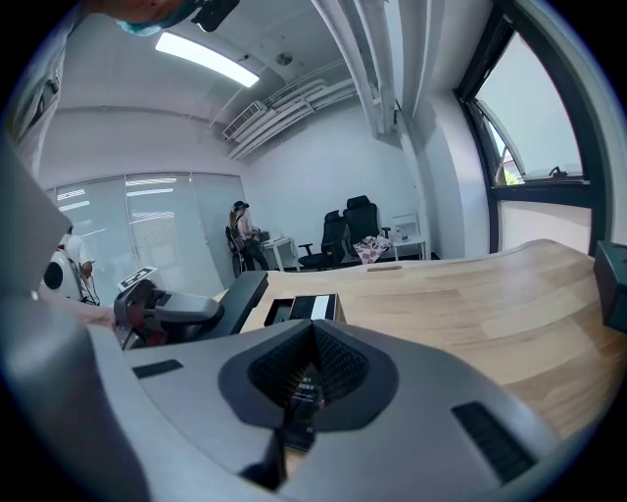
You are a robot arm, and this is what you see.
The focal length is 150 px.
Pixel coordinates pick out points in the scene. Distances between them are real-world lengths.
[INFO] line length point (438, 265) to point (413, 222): 1.92 metres.
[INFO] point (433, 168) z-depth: 1.28 metres.
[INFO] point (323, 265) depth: 2.03 metres.
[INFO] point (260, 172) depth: 2.98 metres.
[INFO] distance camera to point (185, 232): 1.99 metres.
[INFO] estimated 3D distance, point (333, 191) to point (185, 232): 2.57 metres.
